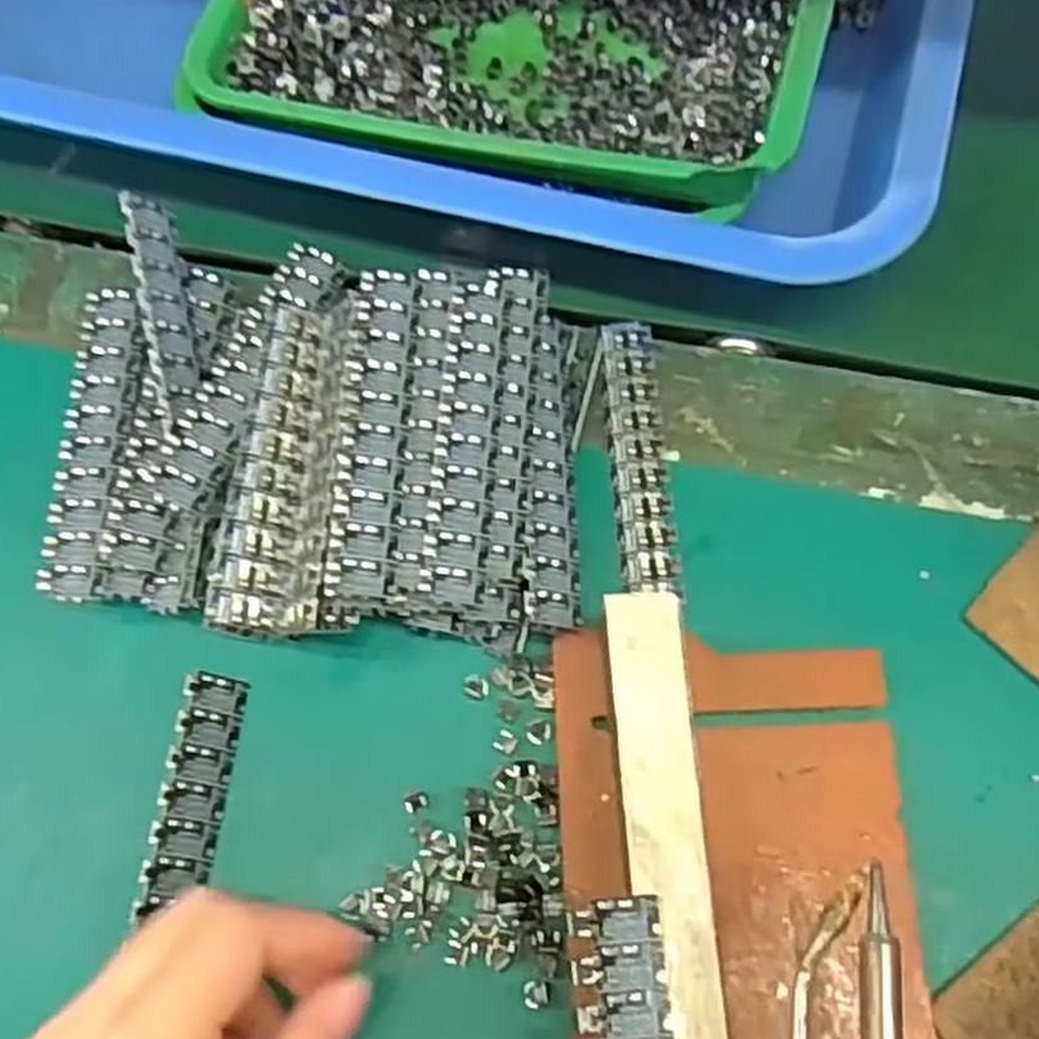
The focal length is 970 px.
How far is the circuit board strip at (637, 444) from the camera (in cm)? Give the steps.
Edges: (621, 323), (653, 594)
True span ≈ 9.2 cm
Span in pixels = √((653 - 621)² + (594 - 323)²) = 273 px
Distance = focal length × true span / span in pixels = 970 × 9.2 / 273 = 32.7 cm
